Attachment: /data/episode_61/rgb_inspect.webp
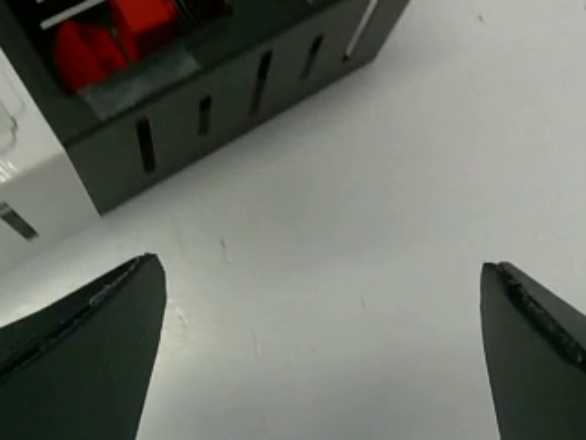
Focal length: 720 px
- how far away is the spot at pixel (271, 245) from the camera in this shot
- Around 41.0 cm.
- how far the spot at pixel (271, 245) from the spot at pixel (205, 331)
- Around 6.0 cm.
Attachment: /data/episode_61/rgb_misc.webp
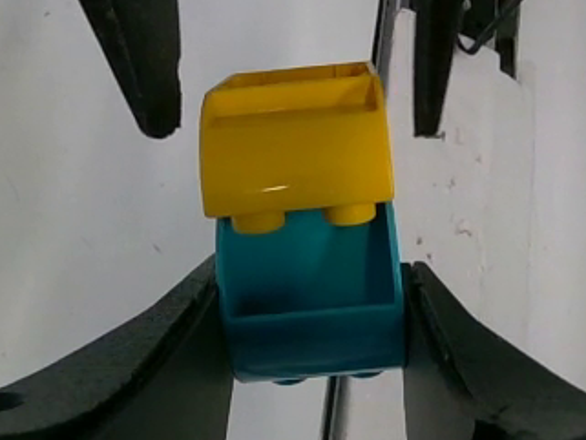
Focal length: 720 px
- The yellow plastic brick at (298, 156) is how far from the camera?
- Around 11.6 cm.
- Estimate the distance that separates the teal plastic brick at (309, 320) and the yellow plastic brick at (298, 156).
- Around 2.8 cm.
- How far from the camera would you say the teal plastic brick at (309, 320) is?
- Around 12.3 cm.
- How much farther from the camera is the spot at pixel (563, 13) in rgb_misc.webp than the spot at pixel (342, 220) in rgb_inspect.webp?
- 16.2 cm.
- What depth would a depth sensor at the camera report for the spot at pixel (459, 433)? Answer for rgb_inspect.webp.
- Around 40.2 cm.
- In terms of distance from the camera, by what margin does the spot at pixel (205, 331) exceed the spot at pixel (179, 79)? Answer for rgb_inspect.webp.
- Around 10.7 cm.
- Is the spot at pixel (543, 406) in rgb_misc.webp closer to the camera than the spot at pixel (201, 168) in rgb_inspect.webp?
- Yes.
